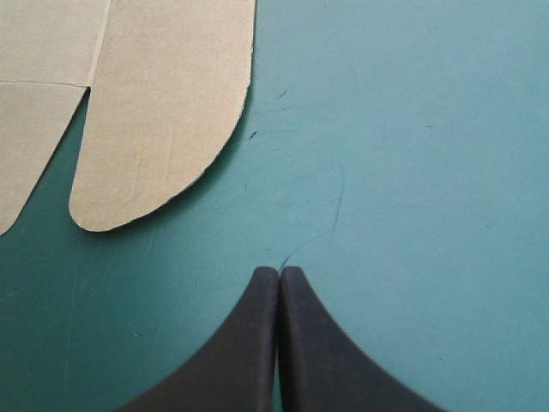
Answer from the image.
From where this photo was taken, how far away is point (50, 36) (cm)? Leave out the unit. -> 27.7
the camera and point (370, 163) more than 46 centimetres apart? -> no
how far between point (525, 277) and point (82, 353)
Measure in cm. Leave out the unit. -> 22.7
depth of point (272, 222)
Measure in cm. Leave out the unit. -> 23.4
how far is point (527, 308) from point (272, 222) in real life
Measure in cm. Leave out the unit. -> 13.6
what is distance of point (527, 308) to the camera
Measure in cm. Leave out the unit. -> 21.5
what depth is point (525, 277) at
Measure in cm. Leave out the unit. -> 22.0
